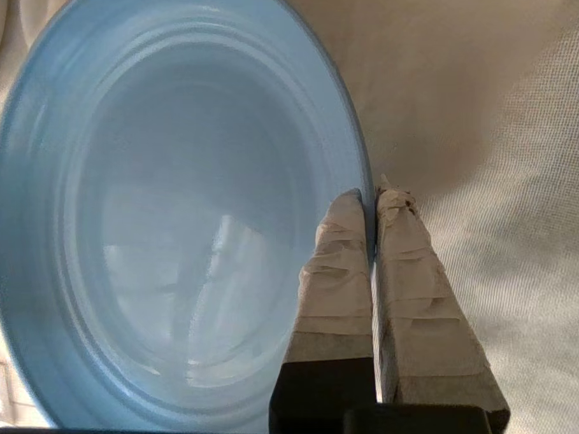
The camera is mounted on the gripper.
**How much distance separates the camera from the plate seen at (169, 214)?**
about 197 mm

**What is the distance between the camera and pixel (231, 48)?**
about 170 mm

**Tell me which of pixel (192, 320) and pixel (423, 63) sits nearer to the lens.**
pixel (423, 63)

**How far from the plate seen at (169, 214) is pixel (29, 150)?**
about 81 mm

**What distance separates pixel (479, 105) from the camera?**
about 123 mm

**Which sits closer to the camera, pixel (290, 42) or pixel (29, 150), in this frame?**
pixel (290, 42)

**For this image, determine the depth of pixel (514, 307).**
about 129 mm

